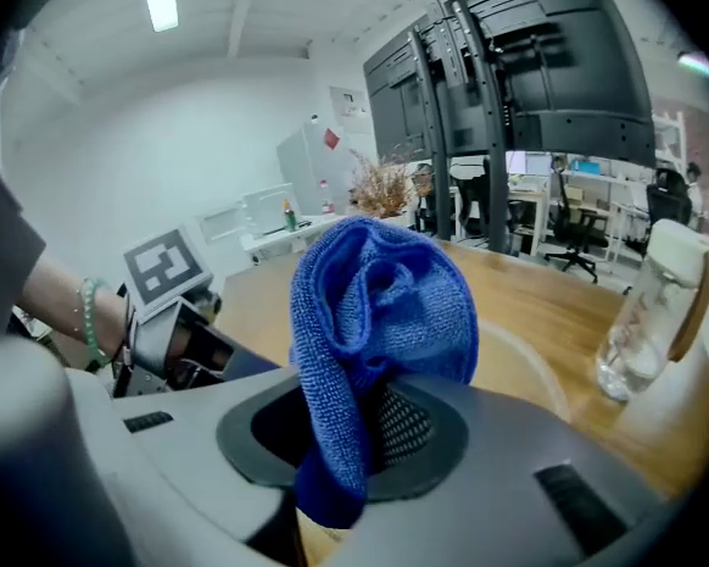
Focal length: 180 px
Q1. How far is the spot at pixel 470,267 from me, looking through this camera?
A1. 34.2 cm.

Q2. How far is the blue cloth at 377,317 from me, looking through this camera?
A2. 8.7 cm.

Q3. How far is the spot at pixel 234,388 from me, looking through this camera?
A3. 6.4 cm.

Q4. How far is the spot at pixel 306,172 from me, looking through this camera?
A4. 136.8 cm.

